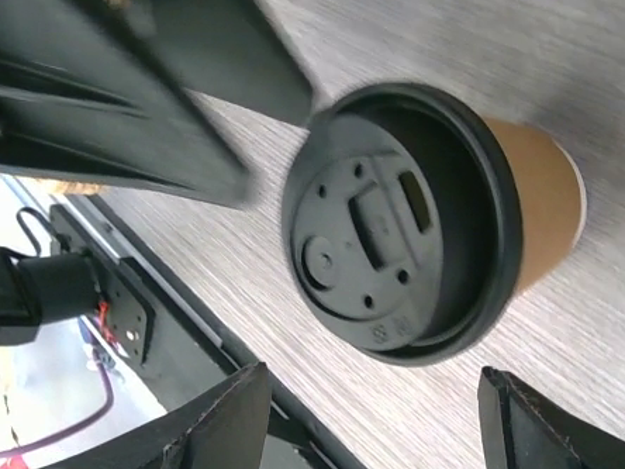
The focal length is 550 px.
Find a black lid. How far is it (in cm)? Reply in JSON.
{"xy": [403, 233], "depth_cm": 15.6}
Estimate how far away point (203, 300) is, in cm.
43.3
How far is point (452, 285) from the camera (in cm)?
15.5
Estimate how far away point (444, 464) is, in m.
0.307
